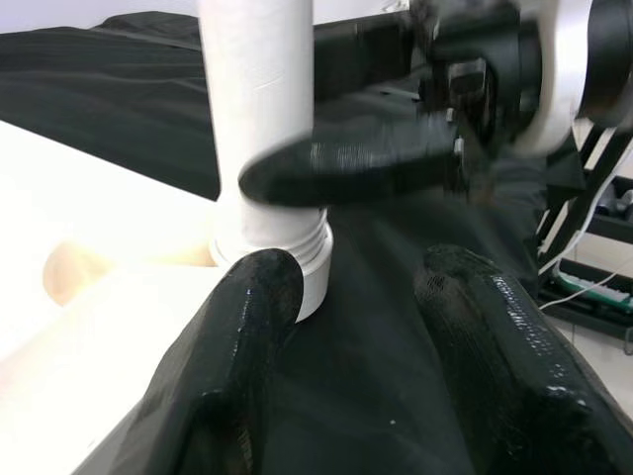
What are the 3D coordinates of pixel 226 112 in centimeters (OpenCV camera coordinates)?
(-3.6, -4.7, 15.2)

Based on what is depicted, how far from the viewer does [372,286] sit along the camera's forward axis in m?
0.235

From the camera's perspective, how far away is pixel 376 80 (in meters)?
0.177

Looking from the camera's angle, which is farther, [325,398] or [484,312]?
[325,398]

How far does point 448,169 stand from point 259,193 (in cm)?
6.5

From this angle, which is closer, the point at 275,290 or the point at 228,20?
the point at 275,290

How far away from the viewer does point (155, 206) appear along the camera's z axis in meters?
0.223

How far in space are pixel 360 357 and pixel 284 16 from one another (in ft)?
0.500

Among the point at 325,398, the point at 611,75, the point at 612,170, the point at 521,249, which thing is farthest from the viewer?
the point at 612,170

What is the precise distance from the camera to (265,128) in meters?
0.151

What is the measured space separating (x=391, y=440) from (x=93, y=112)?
373mm

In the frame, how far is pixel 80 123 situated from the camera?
1.161 feet

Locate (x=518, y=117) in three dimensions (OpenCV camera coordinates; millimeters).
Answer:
(66, -40, 133)

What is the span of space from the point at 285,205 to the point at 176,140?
0.226 metres

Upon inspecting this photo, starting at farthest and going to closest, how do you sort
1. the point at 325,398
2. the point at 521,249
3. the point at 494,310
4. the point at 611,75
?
the point at 521,249 > the point at 325,398 > the point at 611,75 > the point at 494,310

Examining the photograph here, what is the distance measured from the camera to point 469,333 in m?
0.069

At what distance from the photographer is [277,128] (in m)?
0.151

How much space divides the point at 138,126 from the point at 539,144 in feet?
1.064

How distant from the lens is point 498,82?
0.417 feet

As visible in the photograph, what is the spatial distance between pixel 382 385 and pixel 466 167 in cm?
11.1

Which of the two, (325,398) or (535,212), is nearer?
(325,398)

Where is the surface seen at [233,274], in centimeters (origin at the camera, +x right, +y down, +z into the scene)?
(-1.8, 0.8, 8.2)

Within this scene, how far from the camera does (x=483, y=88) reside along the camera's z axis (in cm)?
13.2
